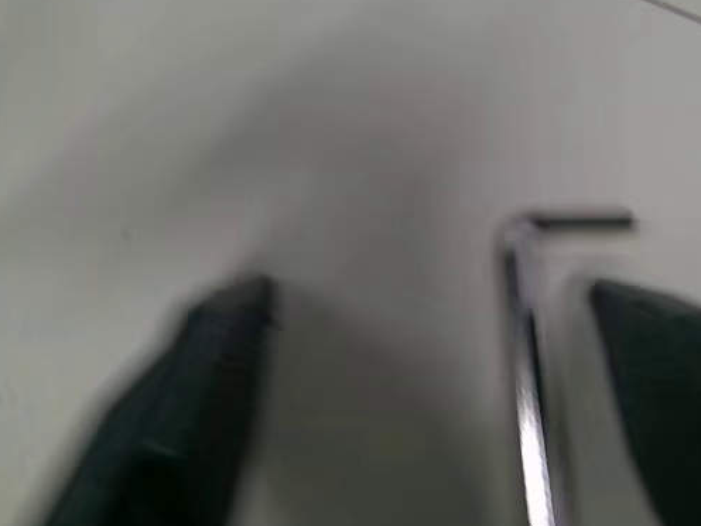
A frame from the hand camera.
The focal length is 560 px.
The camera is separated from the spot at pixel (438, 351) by 4 inches.
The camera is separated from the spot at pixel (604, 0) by 6 inches.
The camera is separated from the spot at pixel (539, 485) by 4 inches.
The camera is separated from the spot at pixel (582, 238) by 4 inches.
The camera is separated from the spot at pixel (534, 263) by 4 inches.
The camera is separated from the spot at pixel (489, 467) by 4 inches.
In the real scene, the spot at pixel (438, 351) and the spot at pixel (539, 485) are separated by 1 inch, point to point.
